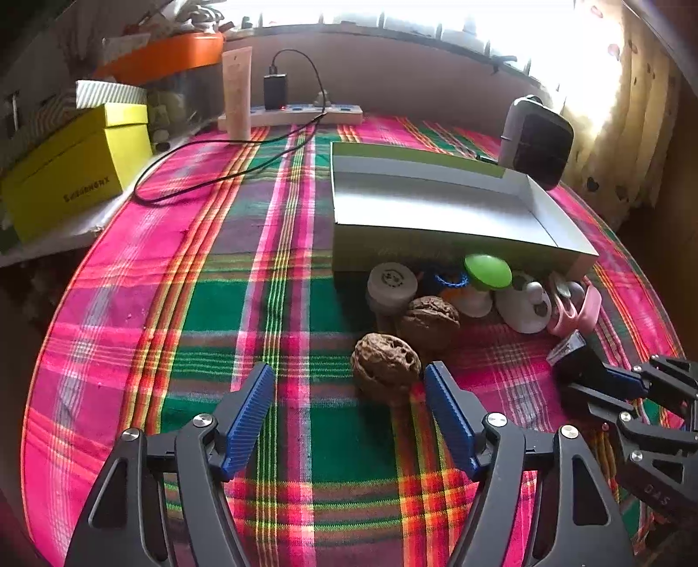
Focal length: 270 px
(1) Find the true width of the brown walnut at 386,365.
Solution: 2.9 centimeters.
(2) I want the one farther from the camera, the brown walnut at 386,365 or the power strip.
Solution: The power strip.
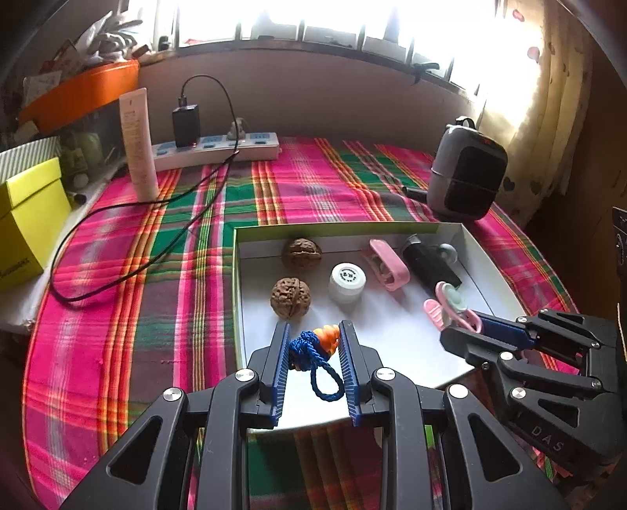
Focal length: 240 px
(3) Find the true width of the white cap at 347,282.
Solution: 2.6 centimeters.
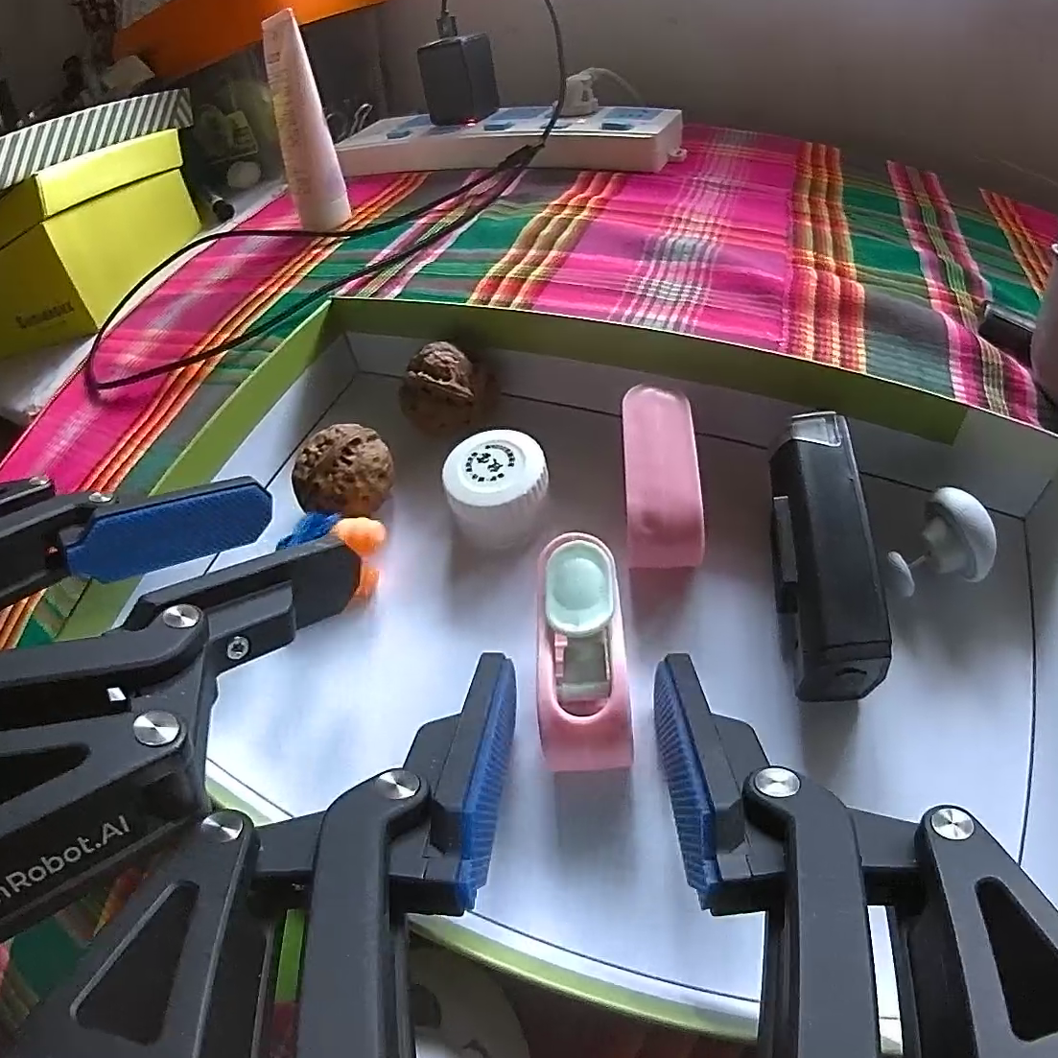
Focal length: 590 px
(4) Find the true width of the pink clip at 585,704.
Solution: 1.7 centimeters.
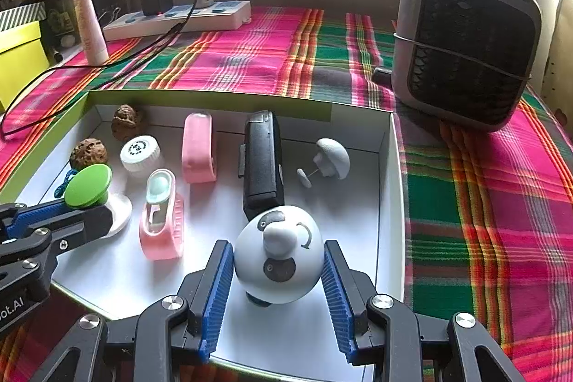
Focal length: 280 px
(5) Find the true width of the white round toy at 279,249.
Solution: 3.8 centimeters.
